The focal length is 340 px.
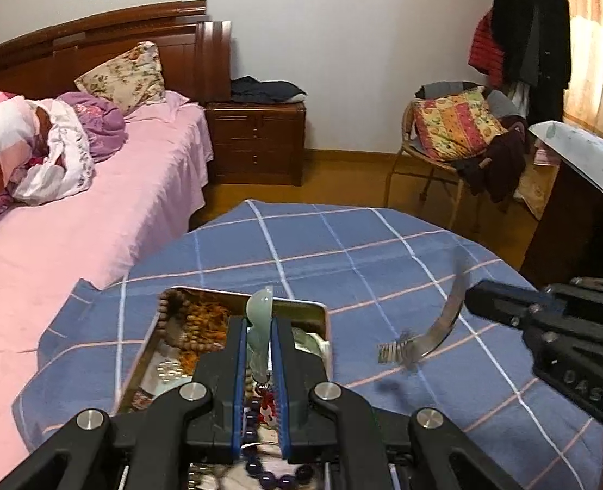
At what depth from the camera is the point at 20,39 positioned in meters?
1.251

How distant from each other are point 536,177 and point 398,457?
2538mm

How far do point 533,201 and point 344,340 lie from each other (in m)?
2.334

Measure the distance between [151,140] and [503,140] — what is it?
1470 mm

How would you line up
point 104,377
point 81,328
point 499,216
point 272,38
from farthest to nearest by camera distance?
point 499,216 → point 272,38 → point 81,328 → point 104,377

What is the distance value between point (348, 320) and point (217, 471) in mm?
202

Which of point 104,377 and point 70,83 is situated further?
point 70,83

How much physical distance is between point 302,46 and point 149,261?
1914 mm

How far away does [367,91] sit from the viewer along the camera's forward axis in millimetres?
2047

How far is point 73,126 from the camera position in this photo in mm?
887

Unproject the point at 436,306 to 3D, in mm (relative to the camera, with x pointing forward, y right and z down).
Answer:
(372, 161, 72)

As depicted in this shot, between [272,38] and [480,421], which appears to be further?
[272,38]

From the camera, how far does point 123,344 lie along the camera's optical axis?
0.904 ft

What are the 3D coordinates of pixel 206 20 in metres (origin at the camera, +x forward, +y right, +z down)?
(1.560, -0.503, -1.295)

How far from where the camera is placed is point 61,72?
139.9 cm

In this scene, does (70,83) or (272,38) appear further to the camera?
(272,38)

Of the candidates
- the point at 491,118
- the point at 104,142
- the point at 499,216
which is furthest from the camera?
the point at 499,216

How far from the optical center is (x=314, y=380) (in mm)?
87

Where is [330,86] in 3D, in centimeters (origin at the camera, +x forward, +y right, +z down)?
(199.5, 21.5, -101.8)

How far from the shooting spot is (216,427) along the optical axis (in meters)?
0.068

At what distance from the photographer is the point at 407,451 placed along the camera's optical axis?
2.63 inches

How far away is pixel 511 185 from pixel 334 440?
1.531 metres

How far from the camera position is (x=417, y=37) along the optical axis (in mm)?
1843
